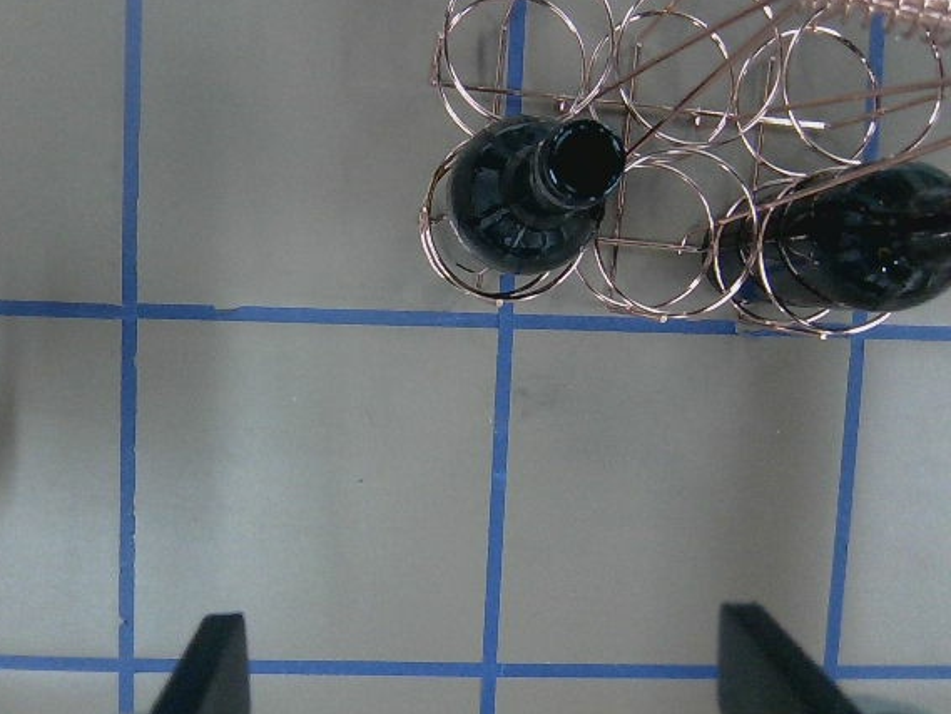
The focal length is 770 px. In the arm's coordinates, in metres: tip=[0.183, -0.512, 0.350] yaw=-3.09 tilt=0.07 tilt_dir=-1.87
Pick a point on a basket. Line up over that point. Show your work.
Basket: pixel (666, 40)
Spot straight below the gripper: (427, 415)
Error right in the image ~ 0.160 m
Error up in the image ~ 0.241 m
Image right, in the arm's axes = (cos(yaw), sin(yaw)) = (cos(-3.09), sin(-3.09)) = (-0.999, -0.052)
Image up, in the arm's axes = (-sin(yaw), cos(yaw)) = (0.052, -0.999)
Move = error right * image right + error up * image up = 0.160 * (-0.999, -0.052) + 0.241 * (0.052, -0.999) = (-0.147, -0.249) m
Target = tip + move = (0.183, -0.512) + (-0.147, -0.249) = (0.036, -0.761) m
Distance to move = sqrt((-0.147)**2 + (-0.249)**2) = 0.289 m
Lined up already (within 0.02 m)? 0.289 >= 0.02, so no
